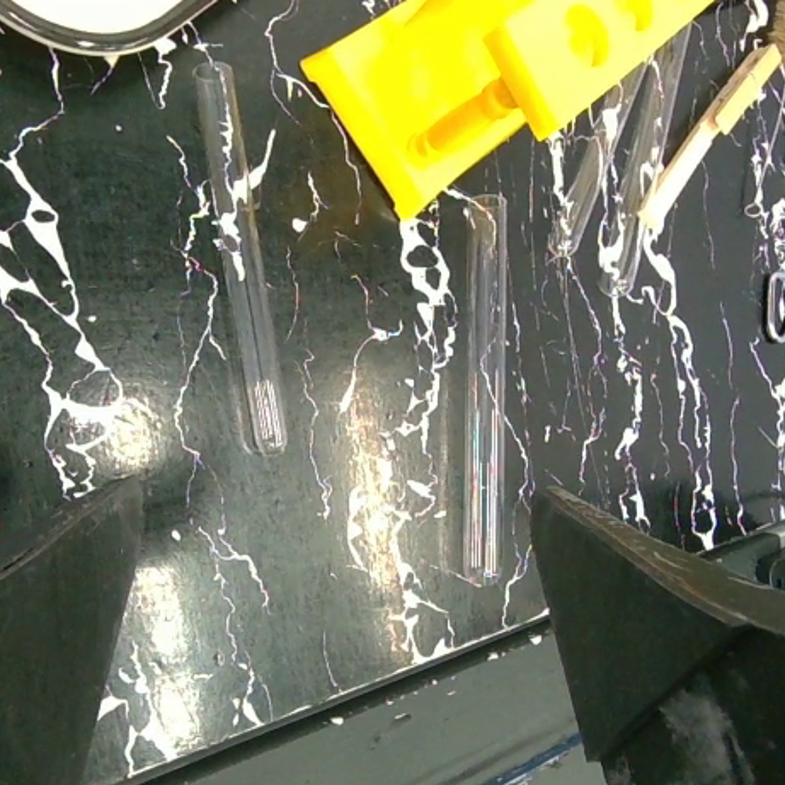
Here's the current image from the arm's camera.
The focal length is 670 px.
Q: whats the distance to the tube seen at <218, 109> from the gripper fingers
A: 18.2 cm from the fingertips.
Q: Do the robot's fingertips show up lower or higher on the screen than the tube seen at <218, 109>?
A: In the picture, the robot's fingertips appear lower than the tube seen at <218, 109>.
